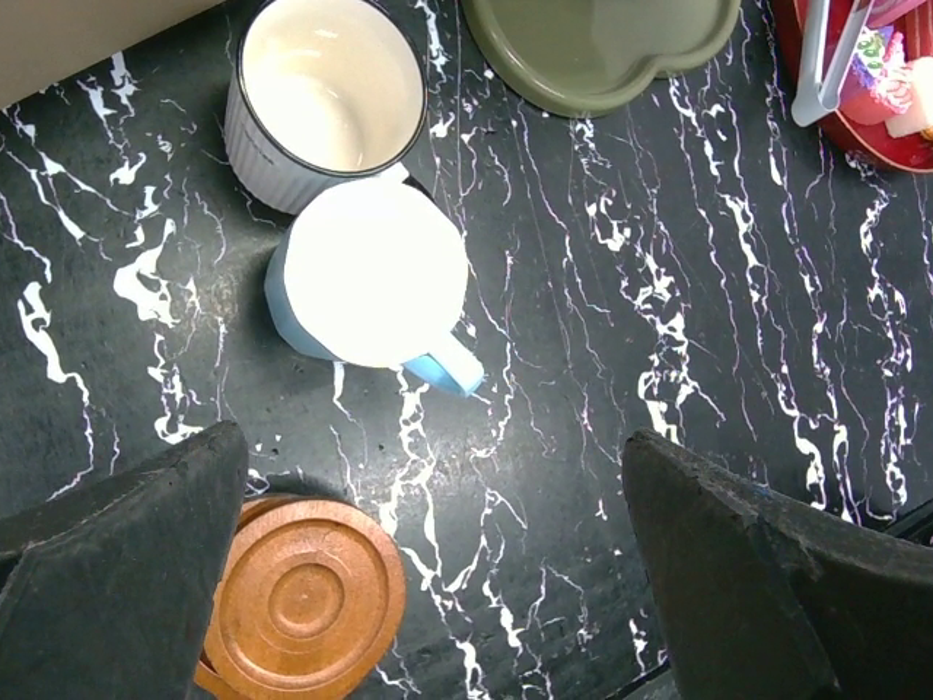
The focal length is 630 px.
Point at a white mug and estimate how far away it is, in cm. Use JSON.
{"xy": [331, 88], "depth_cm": 29.7}
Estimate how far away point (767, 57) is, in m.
0.526
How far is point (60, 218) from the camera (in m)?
0.322
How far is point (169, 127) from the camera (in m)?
0.344
